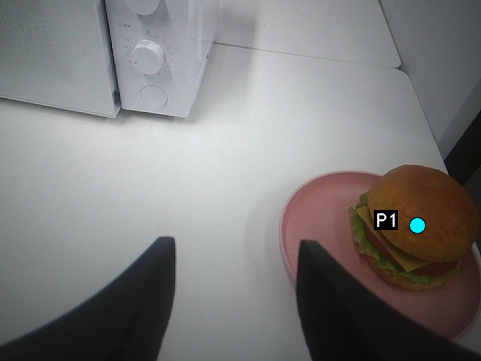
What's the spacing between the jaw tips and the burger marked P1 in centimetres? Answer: roughly 26.5 cm
